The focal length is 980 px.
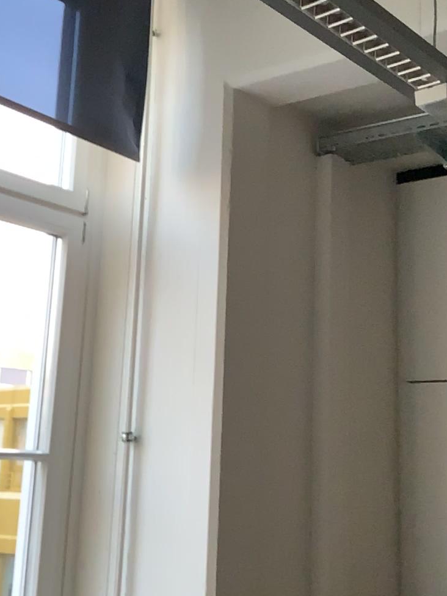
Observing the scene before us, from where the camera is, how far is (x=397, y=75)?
7.07 feet

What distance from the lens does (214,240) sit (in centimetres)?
309

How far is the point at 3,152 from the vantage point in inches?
126

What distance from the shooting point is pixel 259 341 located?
326 cm

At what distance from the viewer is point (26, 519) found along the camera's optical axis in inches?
129

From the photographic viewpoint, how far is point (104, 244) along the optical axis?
130 inches

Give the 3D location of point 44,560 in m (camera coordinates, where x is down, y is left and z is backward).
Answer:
(0.83, 0.56, -3.19)

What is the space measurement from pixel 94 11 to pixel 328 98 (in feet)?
2.97

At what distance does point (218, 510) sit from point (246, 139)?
121 centimetres

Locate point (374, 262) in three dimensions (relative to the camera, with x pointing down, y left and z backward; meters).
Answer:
(-0.13, -0.58, -3.72)

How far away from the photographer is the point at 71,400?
3.28 m

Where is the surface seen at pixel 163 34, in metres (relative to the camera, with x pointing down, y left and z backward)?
(-0.93, 0.21, -3.39)

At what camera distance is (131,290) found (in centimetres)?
326

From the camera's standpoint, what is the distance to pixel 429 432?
3714mm

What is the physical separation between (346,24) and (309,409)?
166cm
